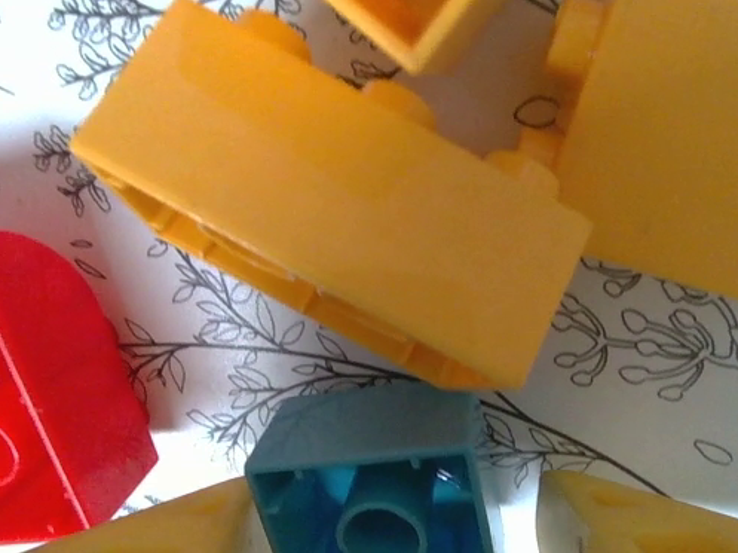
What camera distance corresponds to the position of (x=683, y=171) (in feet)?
0.208

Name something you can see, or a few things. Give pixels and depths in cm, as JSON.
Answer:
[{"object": "blue brick", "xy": [373, 525], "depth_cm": 8.7}]

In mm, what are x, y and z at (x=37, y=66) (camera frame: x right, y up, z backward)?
(-51, 32, -91)

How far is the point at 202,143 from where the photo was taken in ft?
0.180

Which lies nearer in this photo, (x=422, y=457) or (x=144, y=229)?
(x=422, y=457)

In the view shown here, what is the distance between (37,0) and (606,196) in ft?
0.280

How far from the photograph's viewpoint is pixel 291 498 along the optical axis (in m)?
0.089

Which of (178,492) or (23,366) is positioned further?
(178,492)

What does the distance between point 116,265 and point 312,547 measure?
5.7 centimetres

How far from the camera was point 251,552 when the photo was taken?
0.082 meters

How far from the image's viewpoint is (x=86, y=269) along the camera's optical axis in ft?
0.331

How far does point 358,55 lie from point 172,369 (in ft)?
0.205

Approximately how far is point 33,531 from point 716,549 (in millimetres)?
95

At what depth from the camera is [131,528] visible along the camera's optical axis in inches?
2.91

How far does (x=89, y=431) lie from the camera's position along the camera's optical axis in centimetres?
9.0

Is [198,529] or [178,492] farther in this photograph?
[178,492]

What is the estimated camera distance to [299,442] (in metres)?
0.084

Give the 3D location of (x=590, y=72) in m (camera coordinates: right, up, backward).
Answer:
(0.024, 0.022, -0.062)
